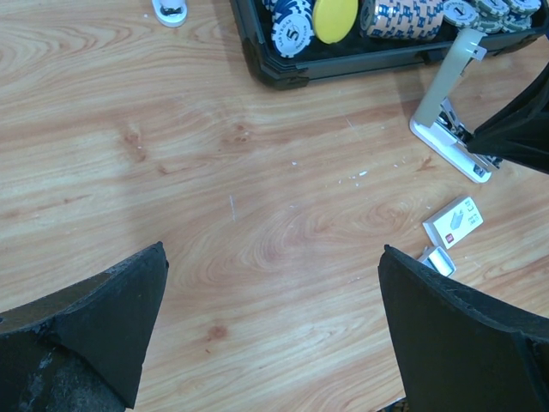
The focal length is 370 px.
estimated 3D distance, pixel (178, 157) to pixel (461, 37):
0.240 m.
camera-to-pixel (241, 74) distance:
0.341 m.
pixel (507, 210) distance to camera:
0.402 m.
pixel (461, 37) vs pixel (436, 28) nearer camera:
Pixel (461, 37).
